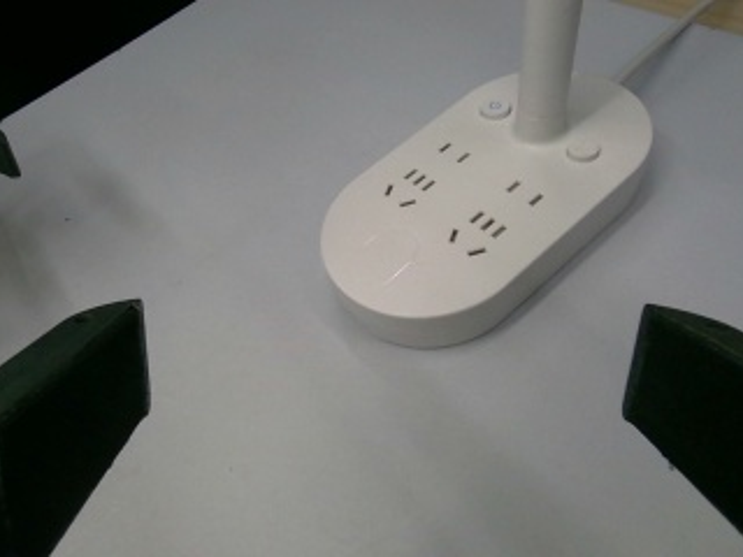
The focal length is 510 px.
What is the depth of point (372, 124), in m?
0.33
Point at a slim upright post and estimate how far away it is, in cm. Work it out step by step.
Position in the image: (549, 63)
Edges: (521, 67), (570, 72)
Apparent span = sqrt((570 - 521)^2 + (72 - 67)^2) = 49 px
Actual span ≈ 2.0 cm
Depth = focal length * actual span / apparent span = 510 * 2.0 / 49 = 20.8 cm
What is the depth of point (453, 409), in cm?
21.4
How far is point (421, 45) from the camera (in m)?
0.36
